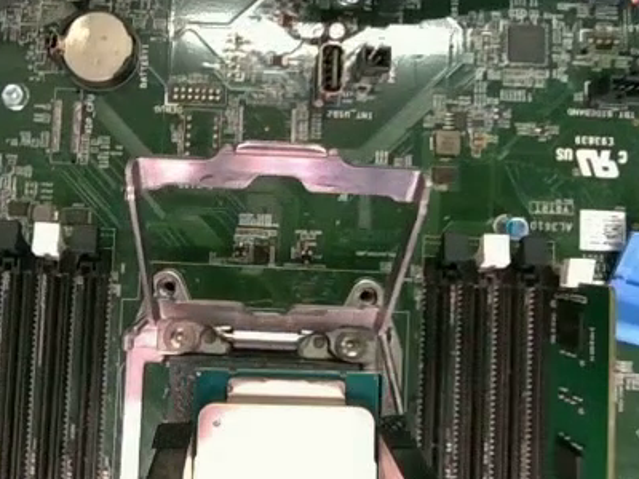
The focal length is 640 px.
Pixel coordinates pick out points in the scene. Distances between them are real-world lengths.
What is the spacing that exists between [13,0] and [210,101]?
0.059 m

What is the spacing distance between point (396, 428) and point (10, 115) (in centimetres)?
13.2

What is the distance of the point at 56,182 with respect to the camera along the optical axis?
17.1cm

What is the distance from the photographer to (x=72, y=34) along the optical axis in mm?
166

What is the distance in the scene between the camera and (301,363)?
0.539 ft

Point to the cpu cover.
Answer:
[275, 166]

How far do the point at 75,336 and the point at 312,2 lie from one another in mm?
116

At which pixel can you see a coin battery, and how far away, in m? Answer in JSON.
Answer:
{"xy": [95, 48], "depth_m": 0.167}

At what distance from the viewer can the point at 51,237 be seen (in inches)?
6.05

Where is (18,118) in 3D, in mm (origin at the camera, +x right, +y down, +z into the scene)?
(-85, -34, 170)

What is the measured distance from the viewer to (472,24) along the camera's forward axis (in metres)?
0.185

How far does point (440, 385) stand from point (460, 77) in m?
0.087

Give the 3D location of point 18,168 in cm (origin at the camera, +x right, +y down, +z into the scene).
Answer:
(-8.5, -2.0, 17.0)

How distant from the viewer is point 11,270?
16.2 cm

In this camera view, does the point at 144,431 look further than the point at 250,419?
Yes

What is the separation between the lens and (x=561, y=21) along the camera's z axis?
0.188 meters

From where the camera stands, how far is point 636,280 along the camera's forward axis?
0.186m
